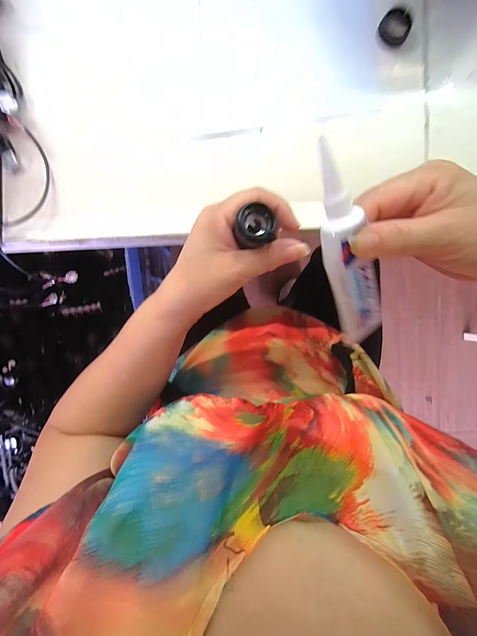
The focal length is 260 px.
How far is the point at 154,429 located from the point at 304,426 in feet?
0.405

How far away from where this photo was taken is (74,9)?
0.253m

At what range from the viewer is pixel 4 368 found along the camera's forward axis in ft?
1.922

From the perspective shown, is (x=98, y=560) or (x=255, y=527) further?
(x=255, y=527)

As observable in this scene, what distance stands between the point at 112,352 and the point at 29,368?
0.530 m

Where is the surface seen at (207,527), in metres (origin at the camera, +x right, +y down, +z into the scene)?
(-0.019, 0.129, 0.162)

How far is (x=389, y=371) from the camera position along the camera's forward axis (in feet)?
3.419

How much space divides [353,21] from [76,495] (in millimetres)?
477

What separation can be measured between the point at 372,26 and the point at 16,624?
511mm

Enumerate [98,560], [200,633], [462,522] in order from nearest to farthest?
[200,633] → [98,560] → [462,522]

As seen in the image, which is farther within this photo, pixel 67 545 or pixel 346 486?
pixel 346 486

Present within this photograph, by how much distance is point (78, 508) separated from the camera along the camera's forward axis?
0.183 metres

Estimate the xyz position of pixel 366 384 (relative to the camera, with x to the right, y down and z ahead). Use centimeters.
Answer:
(14.9, 7.8, 30.8)

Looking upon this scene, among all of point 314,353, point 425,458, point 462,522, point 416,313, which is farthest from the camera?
point 416,313

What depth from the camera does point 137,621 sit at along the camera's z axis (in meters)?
0.130

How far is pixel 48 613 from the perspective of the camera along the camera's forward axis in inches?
5.07

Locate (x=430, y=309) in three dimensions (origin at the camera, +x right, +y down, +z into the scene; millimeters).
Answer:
(728, -33, 996)

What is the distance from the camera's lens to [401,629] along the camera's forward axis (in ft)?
0.446

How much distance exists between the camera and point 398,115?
0.855 feet

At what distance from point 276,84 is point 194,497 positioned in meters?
0.382

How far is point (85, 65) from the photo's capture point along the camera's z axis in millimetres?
256

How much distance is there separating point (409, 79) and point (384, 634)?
0.425 m

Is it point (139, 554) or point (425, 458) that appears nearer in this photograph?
point (139, 554)
